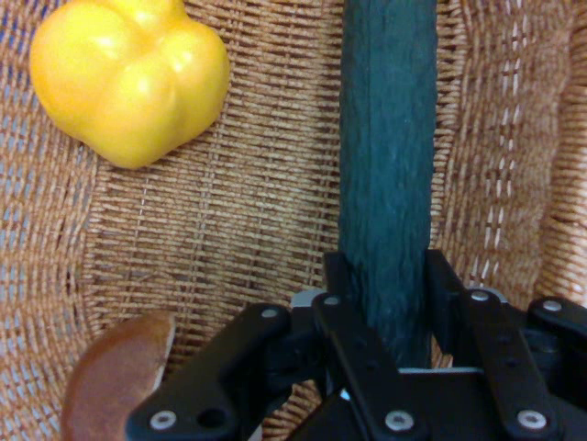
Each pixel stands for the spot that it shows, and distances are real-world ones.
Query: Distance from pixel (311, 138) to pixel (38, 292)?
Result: About 155 mm
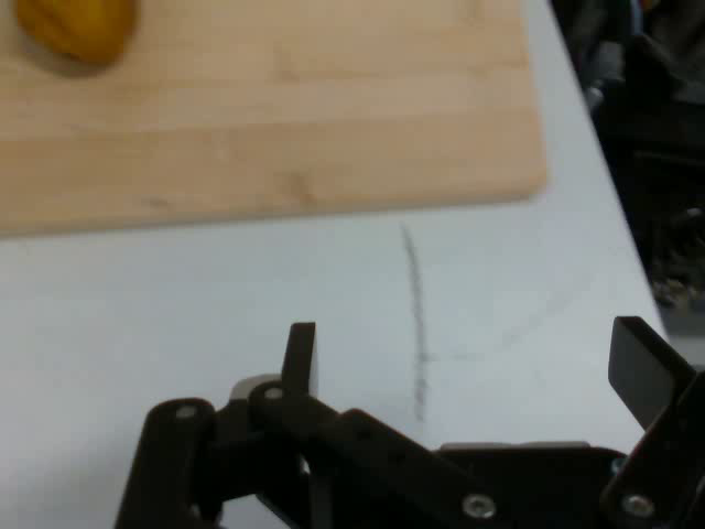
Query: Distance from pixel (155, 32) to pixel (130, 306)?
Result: About 149 mm
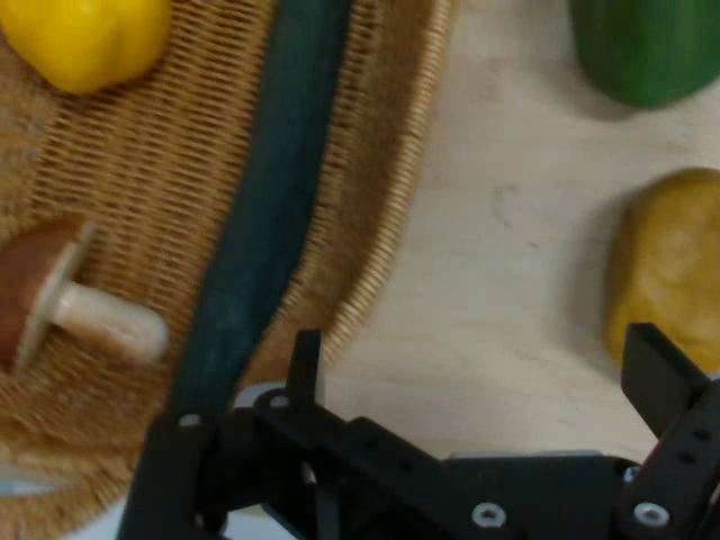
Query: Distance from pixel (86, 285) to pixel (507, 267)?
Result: About 213 mm
